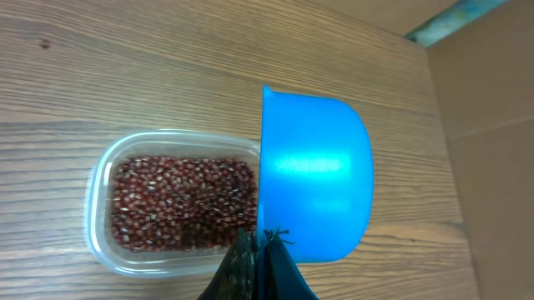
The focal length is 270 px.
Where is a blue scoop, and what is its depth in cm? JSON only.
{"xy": [315, 167], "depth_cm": 9.7}
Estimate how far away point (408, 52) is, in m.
0.548
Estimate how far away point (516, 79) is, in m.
0.439
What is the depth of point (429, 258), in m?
0.428
